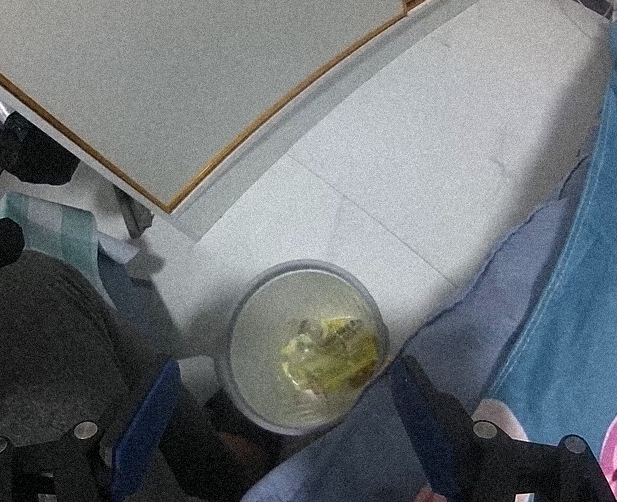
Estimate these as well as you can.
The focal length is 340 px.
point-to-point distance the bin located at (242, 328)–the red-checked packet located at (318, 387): 17.2 cm
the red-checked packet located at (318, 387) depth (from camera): 50.7 cm
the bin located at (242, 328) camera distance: 43.0 cm
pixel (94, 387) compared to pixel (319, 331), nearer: pixel (94, 387)
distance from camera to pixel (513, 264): 19.1 cm
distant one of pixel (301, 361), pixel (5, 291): pixel (301, 361)
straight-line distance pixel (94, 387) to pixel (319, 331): 39.7 cm
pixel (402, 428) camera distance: 17.1 cm
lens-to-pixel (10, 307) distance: 16.2 cm
